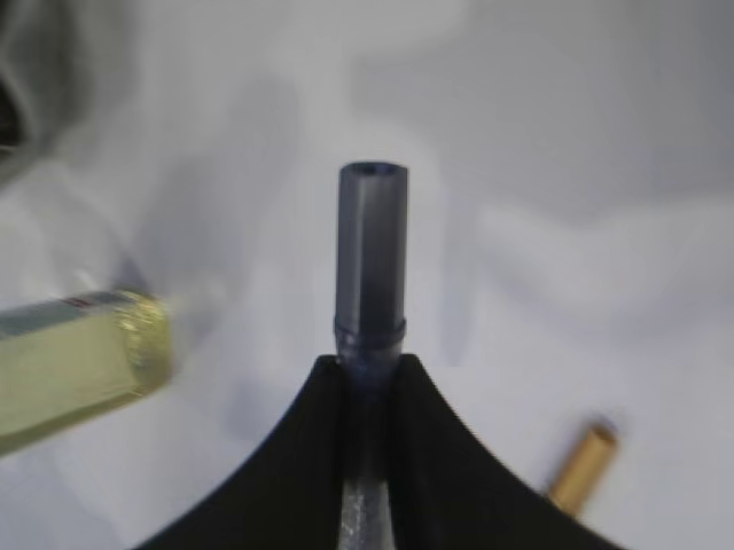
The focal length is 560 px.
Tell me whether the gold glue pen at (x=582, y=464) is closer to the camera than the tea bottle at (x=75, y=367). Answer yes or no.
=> yes
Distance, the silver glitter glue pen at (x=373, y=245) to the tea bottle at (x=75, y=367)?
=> 10.0 in
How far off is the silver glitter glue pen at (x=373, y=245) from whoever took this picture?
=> 3.7 in
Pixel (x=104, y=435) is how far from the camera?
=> 16.1 in
